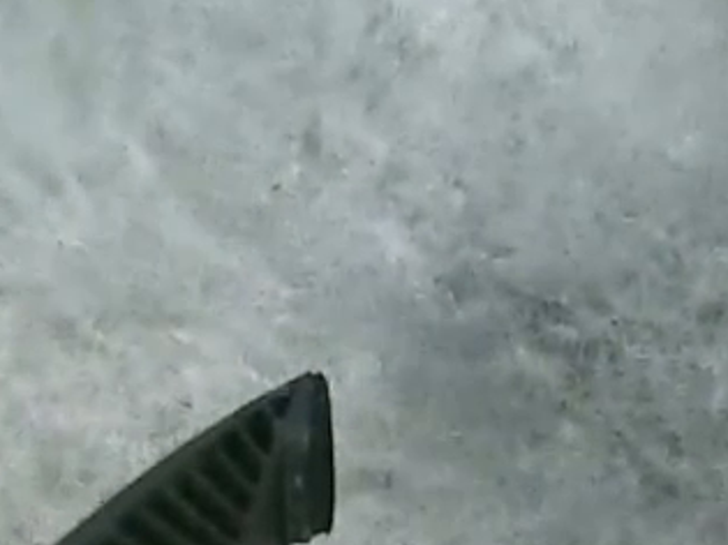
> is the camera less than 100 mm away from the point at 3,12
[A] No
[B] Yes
A
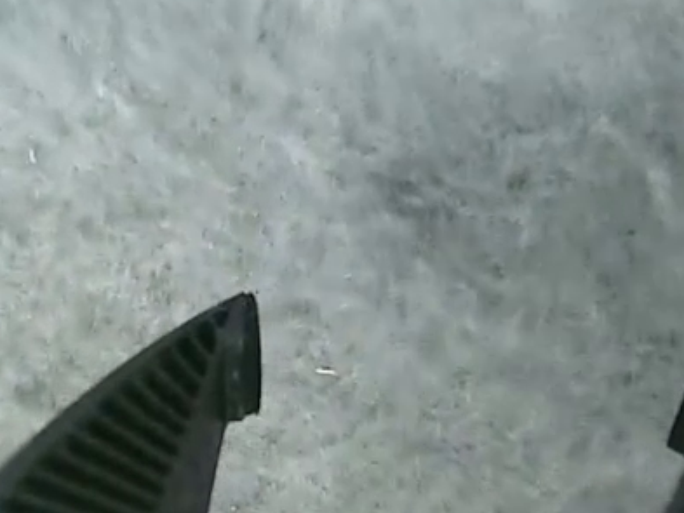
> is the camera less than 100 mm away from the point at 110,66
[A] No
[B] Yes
A
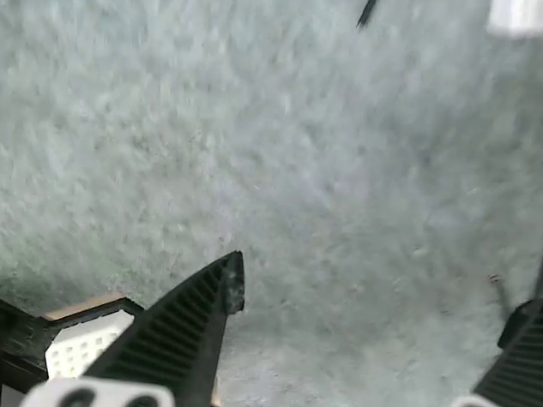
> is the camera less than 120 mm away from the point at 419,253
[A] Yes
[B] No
B
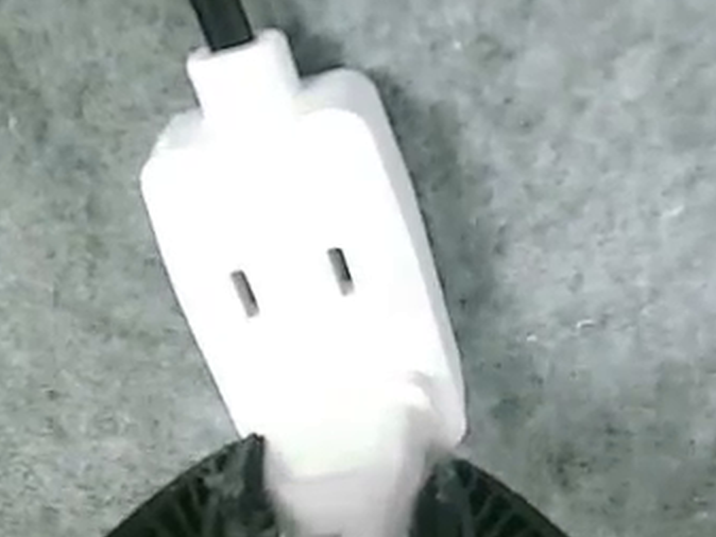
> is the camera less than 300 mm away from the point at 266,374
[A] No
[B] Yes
B
